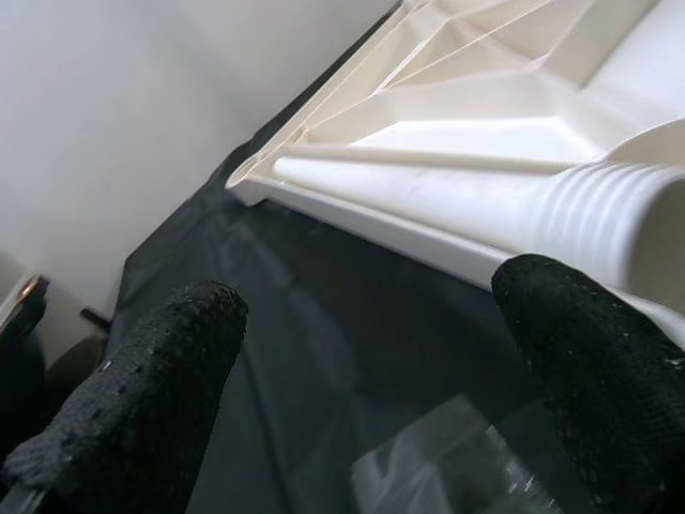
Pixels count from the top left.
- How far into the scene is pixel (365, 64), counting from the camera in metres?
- 0.500 m
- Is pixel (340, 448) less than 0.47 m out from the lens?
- yes
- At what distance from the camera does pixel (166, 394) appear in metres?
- 0.064 m
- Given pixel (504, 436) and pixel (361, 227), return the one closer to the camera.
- pixel (504, 436)
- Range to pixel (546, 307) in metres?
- 0.081 m
